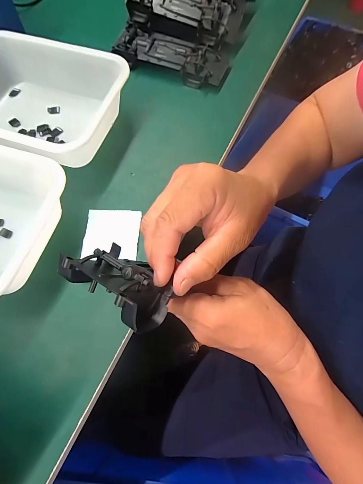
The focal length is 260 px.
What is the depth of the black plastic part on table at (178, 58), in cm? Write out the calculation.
Edges: (116, 41), (226, 75)
Actual size ~ 19.6 cm
Apparent size = sqrt((226 - 116)**2 + (75 - 41)**2) = 115 px
Distance = focal length * actual size / apparent size = 260 * 19.6 / 115 = 44.3 cm
